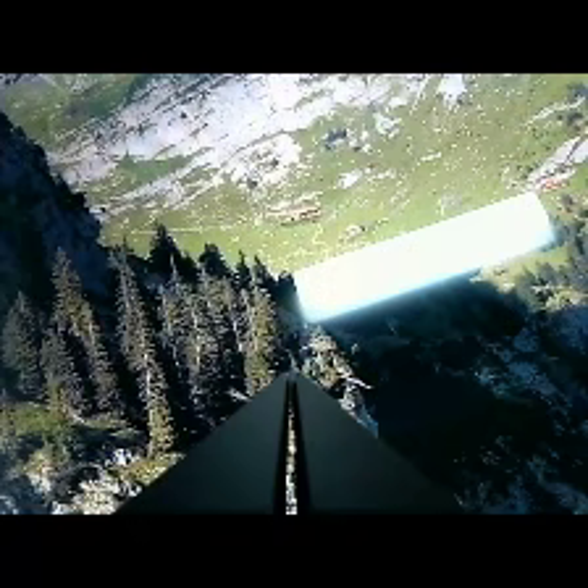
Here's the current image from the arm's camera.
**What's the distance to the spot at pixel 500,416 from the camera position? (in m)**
0.551 metres

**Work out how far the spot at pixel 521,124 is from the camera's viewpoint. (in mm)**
665 millimetres

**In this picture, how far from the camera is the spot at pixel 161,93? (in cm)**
73.0 centimetres

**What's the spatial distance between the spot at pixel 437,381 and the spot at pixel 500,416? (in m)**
0.061 metres

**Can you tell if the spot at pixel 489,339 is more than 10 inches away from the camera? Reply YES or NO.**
YES

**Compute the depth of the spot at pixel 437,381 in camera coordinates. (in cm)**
57.3 centimetres

